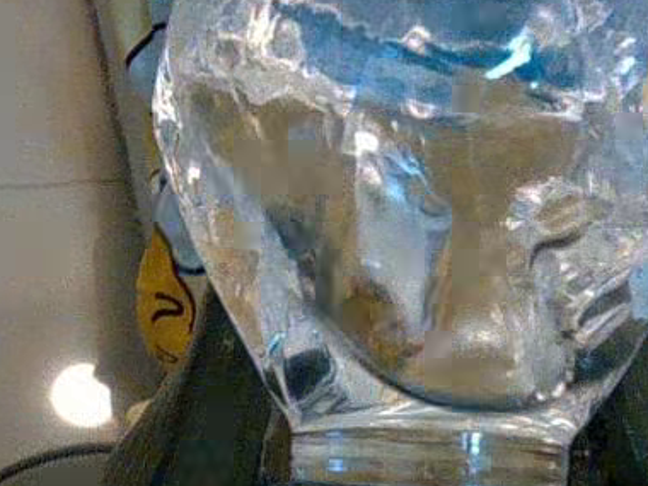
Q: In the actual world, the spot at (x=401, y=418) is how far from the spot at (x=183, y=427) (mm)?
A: 20 millimeters
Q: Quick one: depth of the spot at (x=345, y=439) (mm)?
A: 66 millimeters
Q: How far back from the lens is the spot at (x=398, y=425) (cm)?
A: 6.5 centimeters
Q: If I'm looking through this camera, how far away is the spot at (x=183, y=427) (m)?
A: 0.064 meters
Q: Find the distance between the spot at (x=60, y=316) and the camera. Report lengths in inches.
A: 32.6 inches
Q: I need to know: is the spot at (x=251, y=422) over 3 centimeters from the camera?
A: yes
